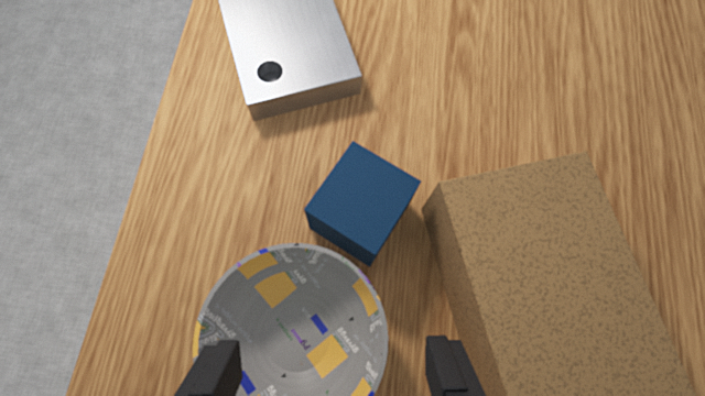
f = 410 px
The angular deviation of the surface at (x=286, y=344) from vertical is 90°.
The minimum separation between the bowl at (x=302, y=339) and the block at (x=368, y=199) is 0.5 in.
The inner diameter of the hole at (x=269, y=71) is 0.9 in.
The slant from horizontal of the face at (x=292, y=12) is 0°.
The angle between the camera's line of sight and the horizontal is 71°.
